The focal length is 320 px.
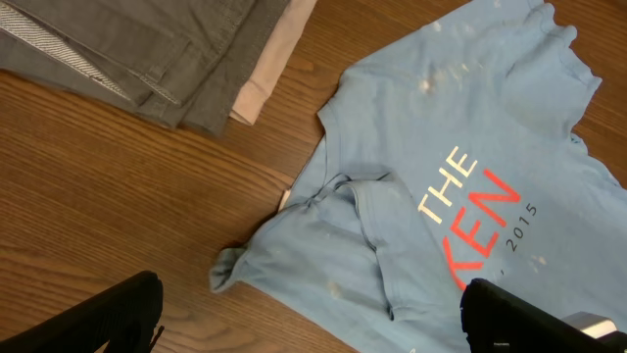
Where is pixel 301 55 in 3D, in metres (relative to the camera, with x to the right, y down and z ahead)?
(-0.015, -0.131, 0.341)

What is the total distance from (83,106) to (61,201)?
9.4 centimetres

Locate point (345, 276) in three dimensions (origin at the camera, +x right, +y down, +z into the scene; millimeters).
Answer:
(31, 103, 334)

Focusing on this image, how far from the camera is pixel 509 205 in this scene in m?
0.365

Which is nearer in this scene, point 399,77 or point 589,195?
point 399,77

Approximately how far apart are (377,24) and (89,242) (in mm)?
373

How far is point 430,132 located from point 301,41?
0.174m

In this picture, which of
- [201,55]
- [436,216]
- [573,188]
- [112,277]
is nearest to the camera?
[201,55]

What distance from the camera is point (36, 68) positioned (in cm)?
27.2

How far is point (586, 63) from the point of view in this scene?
15.45 inches

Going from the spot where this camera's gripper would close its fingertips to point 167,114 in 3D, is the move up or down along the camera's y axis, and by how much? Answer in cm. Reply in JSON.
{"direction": "up", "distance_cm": 8.6}

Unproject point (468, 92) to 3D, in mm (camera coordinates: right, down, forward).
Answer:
(176, -97, 364)

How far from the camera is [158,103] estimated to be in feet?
0.867

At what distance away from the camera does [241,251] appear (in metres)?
0.318

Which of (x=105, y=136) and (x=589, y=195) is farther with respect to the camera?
(x=589, y=195)

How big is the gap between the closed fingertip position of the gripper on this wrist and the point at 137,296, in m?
0.048

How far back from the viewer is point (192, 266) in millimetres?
313

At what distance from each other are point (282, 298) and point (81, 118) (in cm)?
26.5

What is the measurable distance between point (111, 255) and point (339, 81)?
0.945ft

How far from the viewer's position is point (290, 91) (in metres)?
0.338

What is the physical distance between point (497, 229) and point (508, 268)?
0.046 metres

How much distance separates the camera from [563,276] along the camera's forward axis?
1.215ft

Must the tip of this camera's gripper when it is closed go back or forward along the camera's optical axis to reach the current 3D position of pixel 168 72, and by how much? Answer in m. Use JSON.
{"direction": "forward", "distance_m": 0.153}

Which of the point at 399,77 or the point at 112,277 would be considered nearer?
the point at 112,277

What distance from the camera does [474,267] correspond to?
355 mm

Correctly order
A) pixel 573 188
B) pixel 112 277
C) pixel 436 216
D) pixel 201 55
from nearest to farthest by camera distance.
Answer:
pixel 201 55
pixel 112 277
pixel 436 216
pixel 573 188

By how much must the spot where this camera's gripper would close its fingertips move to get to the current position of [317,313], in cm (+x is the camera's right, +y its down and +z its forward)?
(0.4, 10.6, 23.2)
